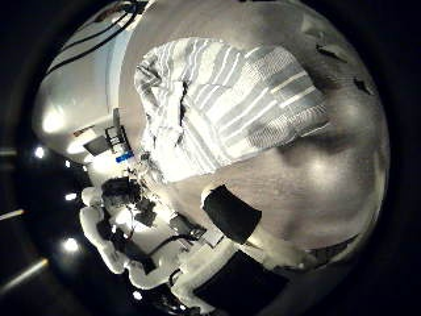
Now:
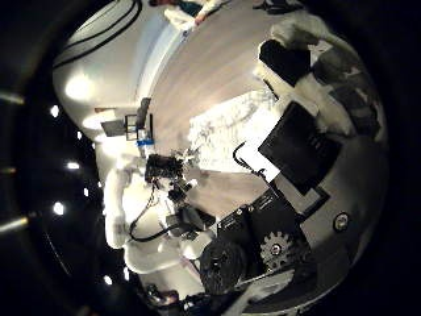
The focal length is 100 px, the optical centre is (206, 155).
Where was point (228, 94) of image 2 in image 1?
hidden
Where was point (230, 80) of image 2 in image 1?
hidden
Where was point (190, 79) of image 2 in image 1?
hidden
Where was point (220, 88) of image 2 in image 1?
hidden
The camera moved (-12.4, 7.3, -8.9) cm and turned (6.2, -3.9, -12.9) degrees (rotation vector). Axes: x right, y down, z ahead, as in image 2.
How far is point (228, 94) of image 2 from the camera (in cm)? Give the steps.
In image 1: hidden, so can't triangulate
Estimated depth ~ 32.6 cm
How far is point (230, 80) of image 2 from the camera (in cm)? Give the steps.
In image 1: hidden, so can't triangulate
Estimated depth ~ 30.4 cm
